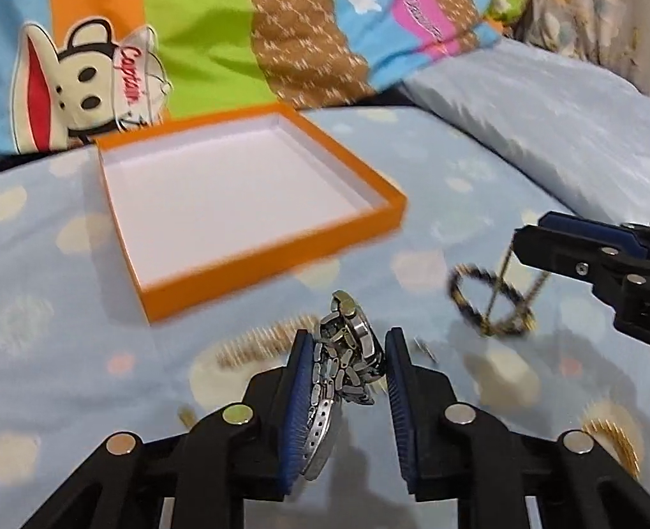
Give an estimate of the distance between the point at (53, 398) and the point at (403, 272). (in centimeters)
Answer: 24.6 cm
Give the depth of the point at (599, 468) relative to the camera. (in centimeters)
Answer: 4.8 cm
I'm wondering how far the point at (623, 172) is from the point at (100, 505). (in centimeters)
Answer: 58.5 cm
